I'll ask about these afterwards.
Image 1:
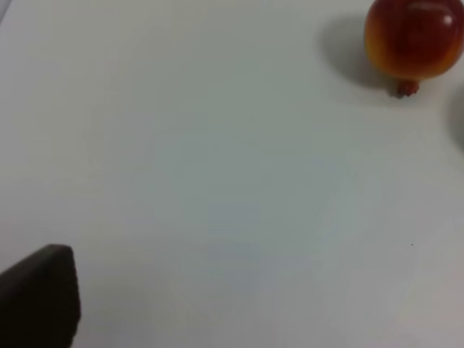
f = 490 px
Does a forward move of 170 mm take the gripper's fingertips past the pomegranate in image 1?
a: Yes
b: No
b
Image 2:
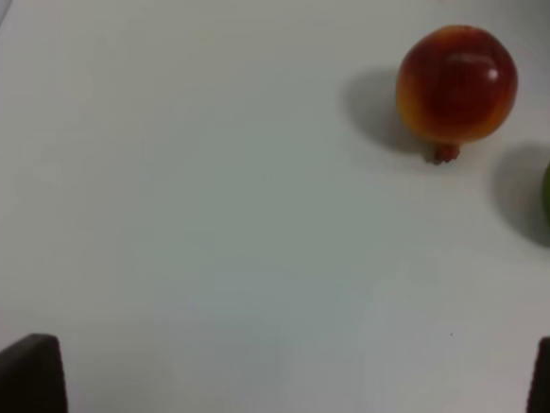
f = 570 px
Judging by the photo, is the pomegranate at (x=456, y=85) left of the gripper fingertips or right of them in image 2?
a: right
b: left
a
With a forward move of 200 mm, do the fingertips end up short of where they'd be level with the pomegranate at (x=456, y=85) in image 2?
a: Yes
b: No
a
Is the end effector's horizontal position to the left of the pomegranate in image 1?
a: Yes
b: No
a
